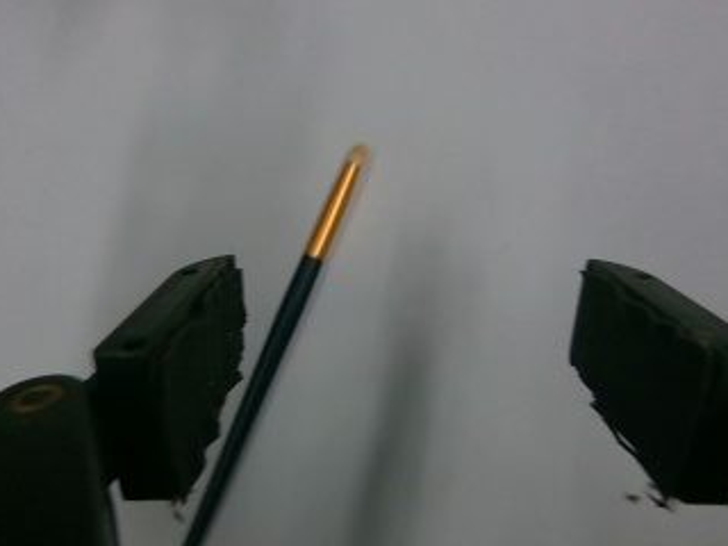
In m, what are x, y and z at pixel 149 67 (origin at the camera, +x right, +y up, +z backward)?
(-0.083, 0.079, -0.189)

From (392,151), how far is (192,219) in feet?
0.25

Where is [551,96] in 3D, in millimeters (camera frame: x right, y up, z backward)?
(67, 63, -177)

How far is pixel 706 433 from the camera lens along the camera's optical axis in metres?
0.07

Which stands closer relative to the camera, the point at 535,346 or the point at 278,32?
the point at 535,346

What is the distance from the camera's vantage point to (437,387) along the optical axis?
0.543 feet

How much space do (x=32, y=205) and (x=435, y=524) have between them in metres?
0.18

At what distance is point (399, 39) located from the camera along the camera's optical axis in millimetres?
184

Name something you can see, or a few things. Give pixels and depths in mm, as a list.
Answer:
- thin paintbrush [280, 331]: 170 mm

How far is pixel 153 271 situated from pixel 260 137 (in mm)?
62

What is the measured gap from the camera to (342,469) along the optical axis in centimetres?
16.4

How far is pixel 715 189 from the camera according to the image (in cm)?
16.8

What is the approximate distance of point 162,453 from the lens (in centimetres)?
6.9

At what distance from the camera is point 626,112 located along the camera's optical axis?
0.571 ft

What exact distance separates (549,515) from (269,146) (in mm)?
158

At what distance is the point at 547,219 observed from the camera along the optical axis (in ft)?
0.56
